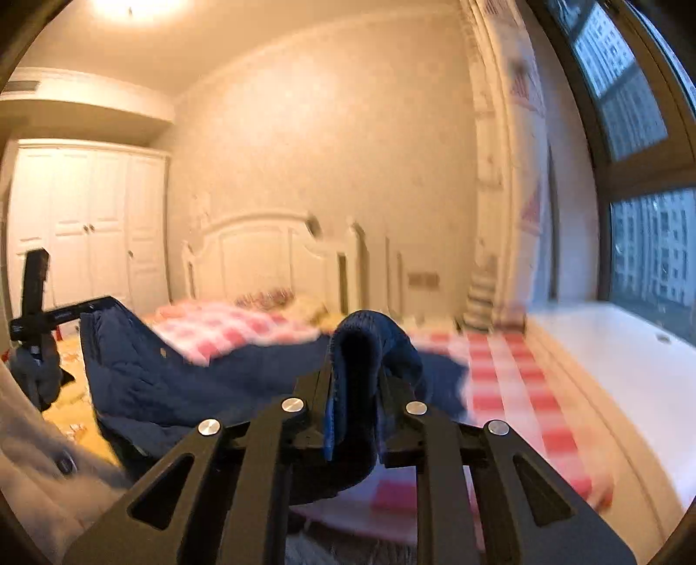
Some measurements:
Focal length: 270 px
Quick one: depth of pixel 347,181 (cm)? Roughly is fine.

151

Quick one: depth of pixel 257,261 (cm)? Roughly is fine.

176

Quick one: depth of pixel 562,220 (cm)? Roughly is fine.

73

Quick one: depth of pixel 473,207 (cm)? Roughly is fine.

130

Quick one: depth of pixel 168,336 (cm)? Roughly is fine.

66

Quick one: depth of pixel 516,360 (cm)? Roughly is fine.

54

